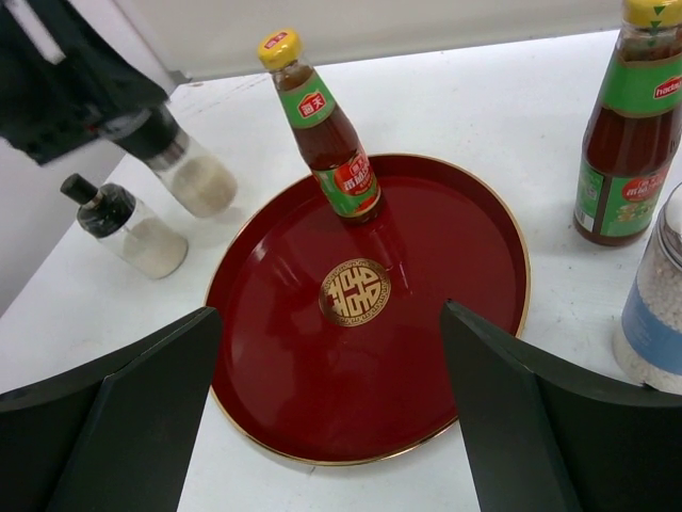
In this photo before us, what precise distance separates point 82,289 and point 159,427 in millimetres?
545

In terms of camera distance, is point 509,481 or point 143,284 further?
point 143,284

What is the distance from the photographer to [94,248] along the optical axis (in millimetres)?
597

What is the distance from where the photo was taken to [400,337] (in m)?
0.349

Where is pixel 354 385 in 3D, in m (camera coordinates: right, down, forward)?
(0.009, 0.102, 0.341)

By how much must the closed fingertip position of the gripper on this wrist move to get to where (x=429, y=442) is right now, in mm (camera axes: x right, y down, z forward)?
(68, 112, 152)

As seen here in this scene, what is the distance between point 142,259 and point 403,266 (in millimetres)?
299

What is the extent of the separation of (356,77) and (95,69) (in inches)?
14.58

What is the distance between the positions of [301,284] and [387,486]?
197 mm

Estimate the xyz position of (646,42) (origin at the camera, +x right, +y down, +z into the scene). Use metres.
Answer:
(0.149, -0.107, 0.203)

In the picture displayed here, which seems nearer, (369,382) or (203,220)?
(369,382)

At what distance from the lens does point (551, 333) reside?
1.018 feet

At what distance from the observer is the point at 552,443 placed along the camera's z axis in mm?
69

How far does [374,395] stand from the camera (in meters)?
0.330

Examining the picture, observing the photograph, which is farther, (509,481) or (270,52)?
(270,52)

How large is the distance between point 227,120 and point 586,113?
19.32 inches

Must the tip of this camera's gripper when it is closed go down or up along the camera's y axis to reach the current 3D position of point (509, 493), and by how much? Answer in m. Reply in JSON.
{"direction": "down", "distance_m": 0.030}

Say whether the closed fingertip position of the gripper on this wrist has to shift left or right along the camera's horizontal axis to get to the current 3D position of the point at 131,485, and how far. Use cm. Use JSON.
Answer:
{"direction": "left", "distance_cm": 4.0}

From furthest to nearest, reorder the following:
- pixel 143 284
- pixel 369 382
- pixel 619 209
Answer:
pixel 143 284, pixel 369 382, pixel 619 209

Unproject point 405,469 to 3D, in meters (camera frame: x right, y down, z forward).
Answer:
(0.045, 0.150, 0.298)

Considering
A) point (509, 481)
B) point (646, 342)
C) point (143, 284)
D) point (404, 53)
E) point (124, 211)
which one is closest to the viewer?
point (509, 481)

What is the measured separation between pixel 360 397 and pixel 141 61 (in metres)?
0.785

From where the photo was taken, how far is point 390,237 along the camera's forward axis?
1.341 ft

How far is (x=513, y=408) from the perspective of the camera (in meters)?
0.085

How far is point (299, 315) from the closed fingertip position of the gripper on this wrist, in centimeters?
25.3

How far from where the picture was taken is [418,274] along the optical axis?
1.232 feet

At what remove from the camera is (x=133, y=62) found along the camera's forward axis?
0.783m
